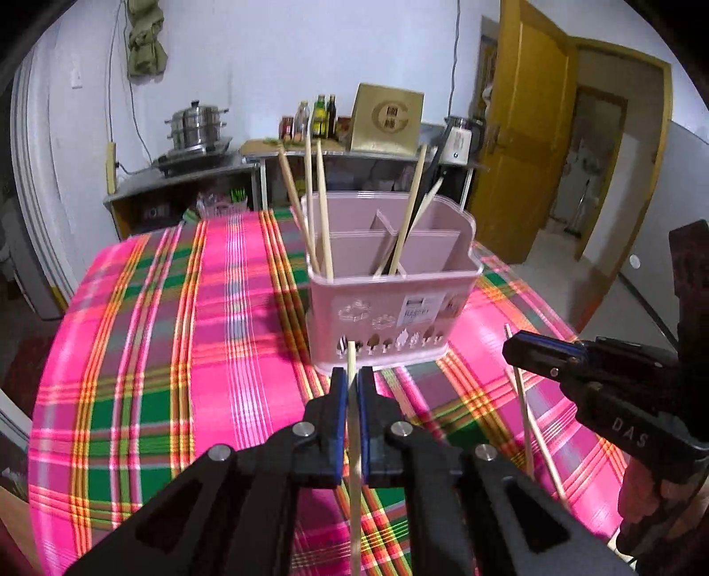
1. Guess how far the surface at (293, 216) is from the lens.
The estimated depth of the surface at (293, 216) from the camera is 51.7 cm.
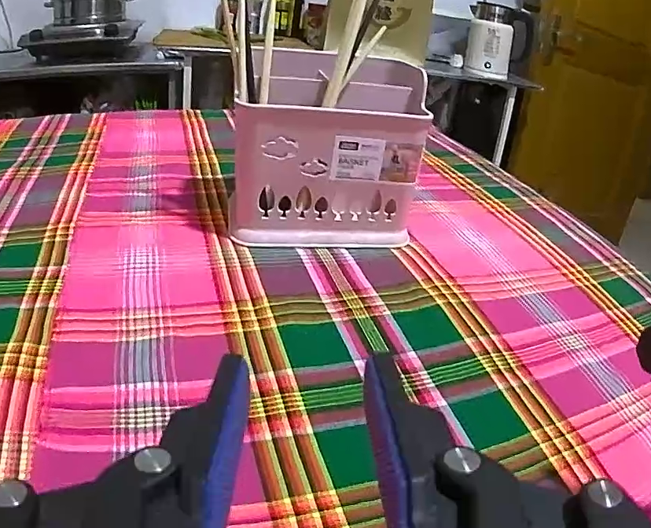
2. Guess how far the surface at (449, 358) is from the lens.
The estimated depth of the surface at (449, 358) from the camera is 28.3 cm.
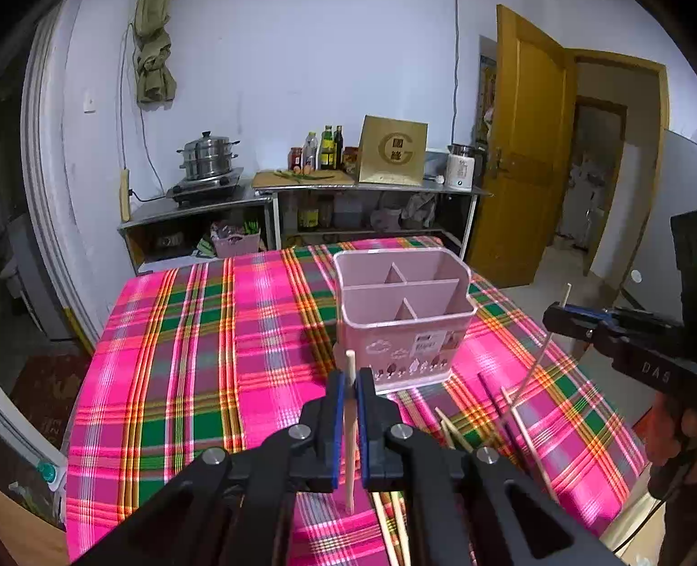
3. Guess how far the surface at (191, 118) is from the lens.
The estimated depth of the surface at (191, 118) from the camera is 115.9 cm.
